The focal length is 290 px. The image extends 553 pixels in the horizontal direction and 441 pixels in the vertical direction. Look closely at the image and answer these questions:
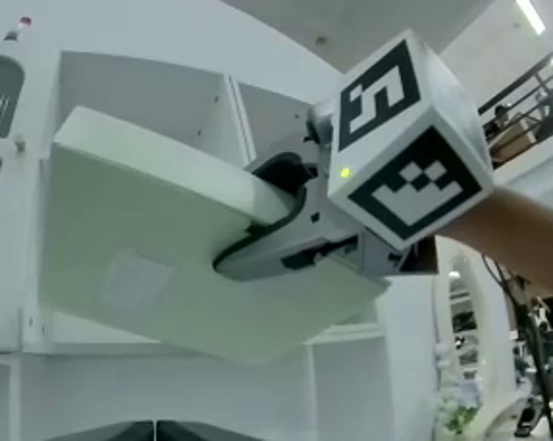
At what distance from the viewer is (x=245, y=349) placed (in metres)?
0.339

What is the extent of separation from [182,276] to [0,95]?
20.45 inches

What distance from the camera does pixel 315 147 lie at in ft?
0.772

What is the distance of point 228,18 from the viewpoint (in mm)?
1440

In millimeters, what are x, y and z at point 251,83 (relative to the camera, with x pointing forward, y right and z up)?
(753, -46, 351)

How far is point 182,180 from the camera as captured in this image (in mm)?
187

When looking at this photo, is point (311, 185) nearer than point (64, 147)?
No

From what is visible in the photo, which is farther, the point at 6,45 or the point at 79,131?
the point at 6,45

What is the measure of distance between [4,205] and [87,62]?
0.425 metres

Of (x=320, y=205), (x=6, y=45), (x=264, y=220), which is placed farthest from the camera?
(x=6, y=45)

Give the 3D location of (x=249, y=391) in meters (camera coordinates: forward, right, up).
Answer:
(0.651, -0.040, -0.416)

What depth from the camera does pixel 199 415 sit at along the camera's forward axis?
1.830 feet

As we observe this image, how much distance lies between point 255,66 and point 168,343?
4.247 ft

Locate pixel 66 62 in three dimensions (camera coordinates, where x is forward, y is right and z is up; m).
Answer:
(0.517, -0.429, 0.390)

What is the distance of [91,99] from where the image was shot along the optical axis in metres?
0.625

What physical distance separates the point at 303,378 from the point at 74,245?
2.432 feet

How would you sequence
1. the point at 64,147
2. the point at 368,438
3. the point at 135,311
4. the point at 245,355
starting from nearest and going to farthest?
the point at 64,147 < the point at 135,311 < the point at 245,355 < the point at 368,438

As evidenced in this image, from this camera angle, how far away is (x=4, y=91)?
372 millimetres

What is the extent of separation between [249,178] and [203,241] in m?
0.066

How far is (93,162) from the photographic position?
15.3 cm

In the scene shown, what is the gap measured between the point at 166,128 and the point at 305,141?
669mm

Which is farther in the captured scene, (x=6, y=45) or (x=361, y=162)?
(x=6, y=45)

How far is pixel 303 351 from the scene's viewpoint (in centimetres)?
79.0
